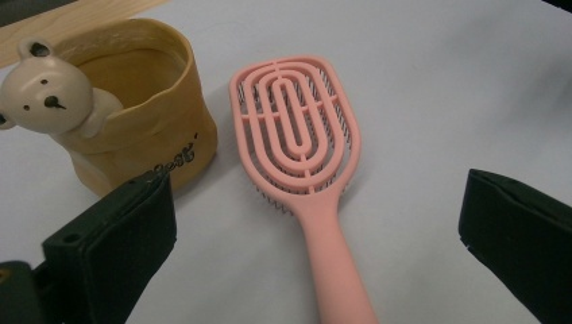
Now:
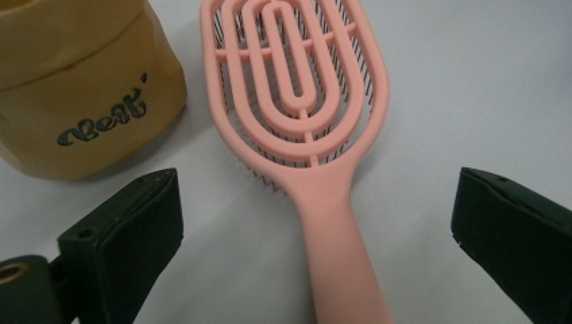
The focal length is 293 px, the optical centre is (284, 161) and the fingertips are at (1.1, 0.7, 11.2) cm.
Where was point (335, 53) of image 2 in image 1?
[324, 115]
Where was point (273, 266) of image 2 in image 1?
[284, 269]
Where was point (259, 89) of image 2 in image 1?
[272, 140]
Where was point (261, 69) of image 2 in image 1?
[272, 127]
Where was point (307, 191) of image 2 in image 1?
[307, 212]
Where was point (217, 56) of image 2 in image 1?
[243, 118]
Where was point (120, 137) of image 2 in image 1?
[176, 175]
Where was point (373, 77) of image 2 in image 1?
[350, 131]
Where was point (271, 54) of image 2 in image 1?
[280, 117]
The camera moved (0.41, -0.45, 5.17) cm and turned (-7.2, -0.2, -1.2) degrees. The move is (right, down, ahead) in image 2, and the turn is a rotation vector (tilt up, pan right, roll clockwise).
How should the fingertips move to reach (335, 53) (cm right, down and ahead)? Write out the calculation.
In image 1: (324, 115)
Lens distortion: small
With the camera's turn undone = (324, 115) rotated by (7.2, 0.2, 1.2) degrees = (328, 77)
Parallax in y = 77 - 53 = 24 px
Pixels from centre = 77 - 161 = -84 px
Depth = (focal length × move down - pixels from centre × move ahead) / parallax = (293 × (-0.45) - (-84) × 5.17) / 24 = (-131.85 - (-434.28)) / 24 = 302.43 / 24 = 12.6 cm
Right of the camera = (x - centre x) × depth / focal length = (335 - 284) × 12.6 / 293 = 2.2 cm
Down from the camera = (y - centre y) × depth / focal length = (53 - 161) × 12.6 / 293 = -4.6 cm
From the fingertips = (right, down, depth) - fingertips = (2.2, -4.6, 12.6) - (1.1, 0.7, 11.2) = (1.1, -5.3, 1.4) cm
Between the fingers? no
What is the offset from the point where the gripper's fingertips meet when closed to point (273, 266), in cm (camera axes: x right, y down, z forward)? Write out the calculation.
In image 1: (284, 269)
Lens distortion: small
With the camera's turn undone = (284, 269) rotated by (7.2, 0.2, 1.2) degrees = (283, 229)
Parallax in y = 229 - 266 = -37 px
Pixels from centre = 229 - 161 = 68 px
Depth = (focal length × move down - pixels from centre × move ahead) / parallax = (293 × (-0.45) - 68 × 5.17) / (-37) = (-131.85 - 351.56) / (-37) = -483.41 / (-37) = 13.1 cm
Right of the camera = (x - centre x) × depth / focal length = (273 - 284) × 13.1 / 293 = -0.5 cm
Down from the camera = (y - centre y) × depth / focal length = (266 - 161) × 13.1 / 293 = 4.7 cm
From the fingertips = (right, down, depth) - fingertips = (-0.5, 4.7, 13.1) - (1.1, 0.7, 11.2) = (-1.6, 4.0, 1.9) cm
Between the fingers? no
